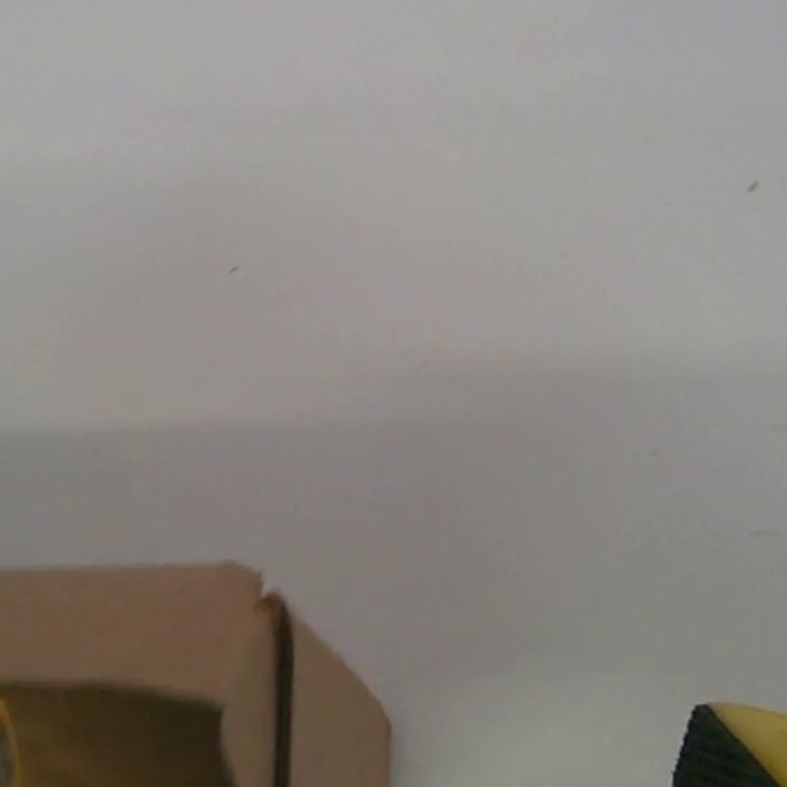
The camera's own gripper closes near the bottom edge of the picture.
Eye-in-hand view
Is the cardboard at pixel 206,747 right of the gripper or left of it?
The cardboard at pixel 206,747? left.
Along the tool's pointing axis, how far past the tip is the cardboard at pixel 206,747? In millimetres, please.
Something like 8 millimetres.
